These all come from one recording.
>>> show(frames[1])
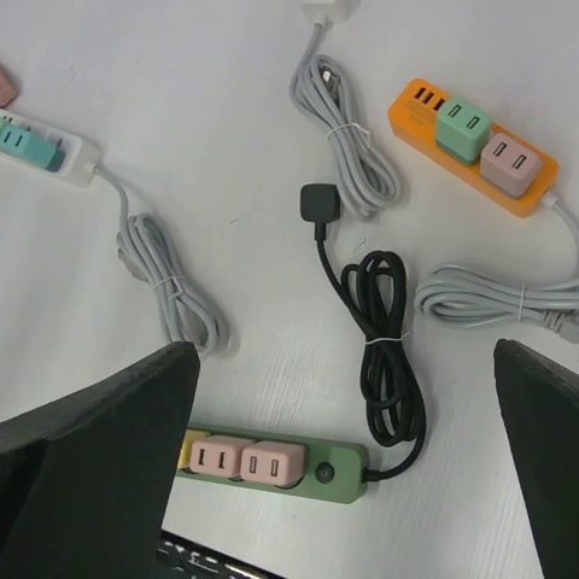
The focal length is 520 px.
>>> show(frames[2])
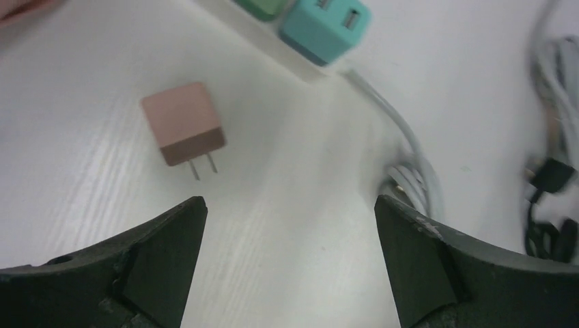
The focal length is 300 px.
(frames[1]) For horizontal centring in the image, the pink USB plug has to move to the left.
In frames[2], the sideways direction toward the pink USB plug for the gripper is left.
